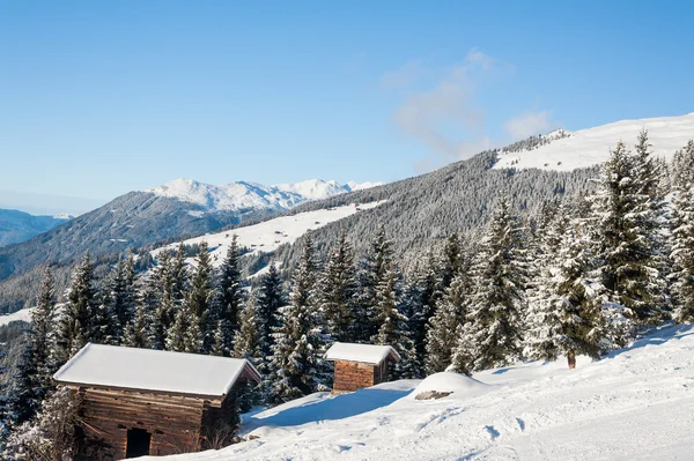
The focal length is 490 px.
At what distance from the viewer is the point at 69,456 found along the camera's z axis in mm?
20641

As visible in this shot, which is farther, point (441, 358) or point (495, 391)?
point (441, 358)

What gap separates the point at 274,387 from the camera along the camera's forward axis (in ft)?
120

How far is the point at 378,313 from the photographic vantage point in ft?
145

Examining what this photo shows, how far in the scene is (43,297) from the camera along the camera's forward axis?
4088 cm

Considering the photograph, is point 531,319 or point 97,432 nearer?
point 97,432

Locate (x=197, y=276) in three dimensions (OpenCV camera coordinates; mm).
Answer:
(-13572, 4192, 44531)

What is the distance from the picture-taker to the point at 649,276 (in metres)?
28.1

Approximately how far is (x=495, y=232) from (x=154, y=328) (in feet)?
101

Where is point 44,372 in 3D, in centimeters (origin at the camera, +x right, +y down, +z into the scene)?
(-2348, 1105, 3816)

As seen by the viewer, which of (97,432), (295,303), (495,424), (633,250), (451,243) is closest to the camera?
(495,424)

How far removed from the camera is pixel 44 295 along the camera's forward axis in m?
41.1

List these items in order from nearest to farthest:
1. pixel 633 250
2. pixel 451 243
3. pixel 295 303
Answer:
1. pixel 633 250
2. pixel 295 303
3. pixel 451 243

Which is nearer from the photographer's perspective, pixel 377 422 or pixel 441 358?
pixel 377 422

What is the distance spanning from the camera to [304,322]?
37375 millimetres

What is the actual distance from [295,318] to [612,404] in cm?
2527

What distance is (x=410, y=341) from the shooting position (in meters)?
43.4

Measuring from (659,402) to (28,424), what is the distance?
23800 millimetres

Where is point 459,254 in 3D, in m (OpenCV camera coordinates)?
(11.91, 2.57, 51.91)

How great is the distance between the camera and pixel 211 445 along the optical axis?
20.9m

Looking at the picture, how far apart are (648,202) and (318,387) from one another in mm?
25277

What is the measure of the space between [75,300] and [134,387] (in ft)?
76.7

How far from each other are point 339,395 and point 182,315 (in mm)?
18115
